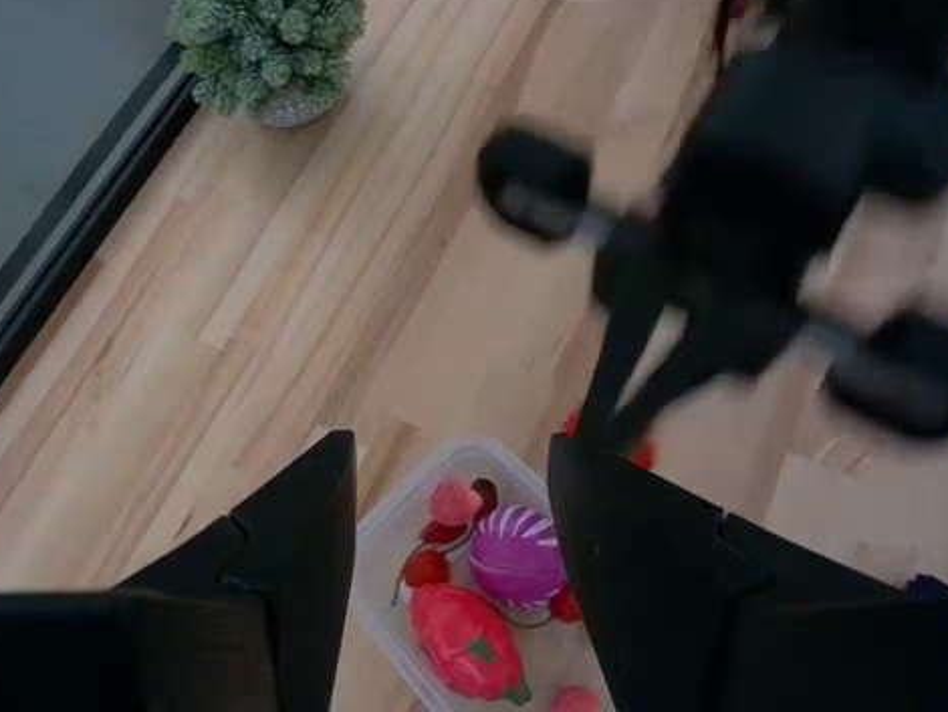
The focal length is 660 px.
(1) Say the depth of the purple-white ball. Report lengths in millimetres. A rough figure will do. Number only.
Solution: 345
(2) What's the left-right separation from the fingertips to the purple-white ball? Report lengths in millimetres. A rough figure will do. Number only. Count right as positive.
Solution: 55
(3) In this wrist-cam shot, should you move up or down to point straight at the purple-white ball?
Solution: down
